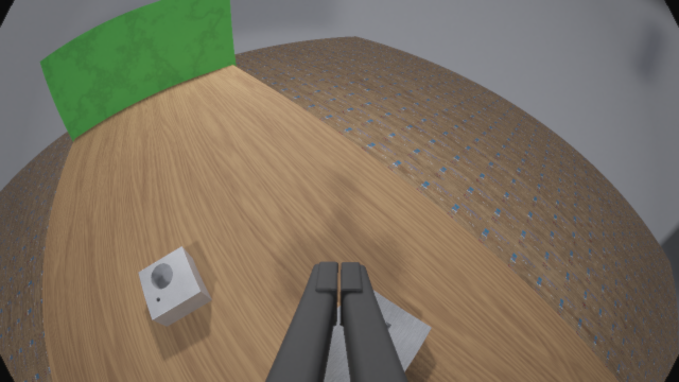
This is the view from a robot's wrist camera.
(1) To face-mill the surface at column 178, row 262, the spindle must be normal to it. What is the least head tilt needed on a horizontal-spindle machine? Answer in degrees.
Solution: Roughly 90°.
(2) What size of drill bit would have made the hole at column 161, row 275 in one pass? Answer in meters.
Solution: Roughly 0.030 m.
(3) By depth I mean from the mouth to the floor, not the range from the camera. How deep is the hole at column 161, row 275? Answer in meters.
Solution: Roughly 0.017 m.
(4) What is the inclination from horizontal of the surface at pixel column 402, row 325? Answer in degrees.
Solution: Roughly 0°.
